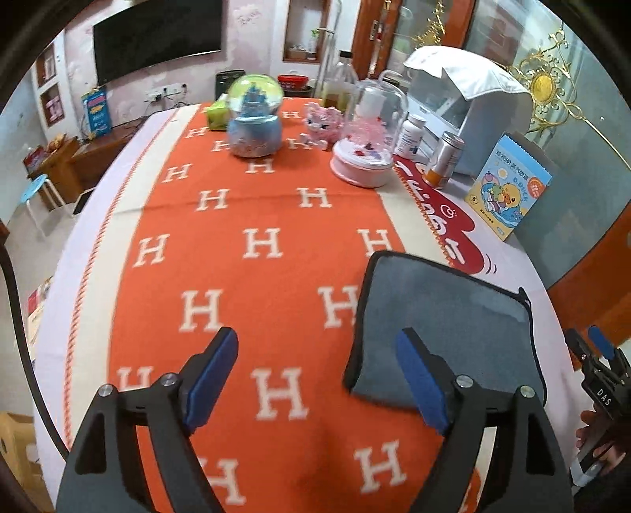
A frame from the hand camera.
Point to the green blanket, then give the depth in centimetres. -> I can't tell, because I don't see any green blanket.
Which one is closer to the lens, pixel (212, 237) or pixel (412, 178), in this image? -> pixel (212, 237)
Give a pixel on the blue snow globe, and its distance along the optical axis in centimetres. -> (254, 126), 34.7 centimeters
Point to an orange H-patterned cloth. -> (252, 245)
What depth does the camera see the white pill bottle at? -> 43.5 centimeters
